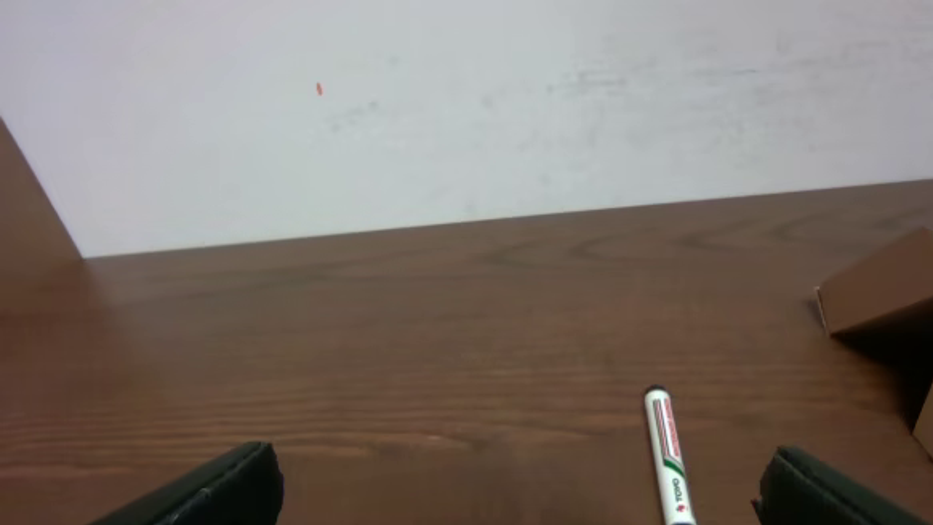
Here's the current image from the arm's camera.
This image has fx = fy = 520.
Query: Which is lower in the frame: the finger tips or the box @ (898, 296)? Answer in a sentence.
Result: The finger tips are lower in the frame.
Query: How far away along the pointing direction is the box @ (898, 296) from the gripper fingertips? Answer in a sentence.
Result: Along the gripper's pointing direction, the box @ (898, 296) lies ahead of the fingertips by 8 in.
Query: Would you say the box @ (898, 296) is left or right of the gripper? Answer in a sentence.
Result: In the photo, the box @ (898, 296) is found to the right of the gripper.
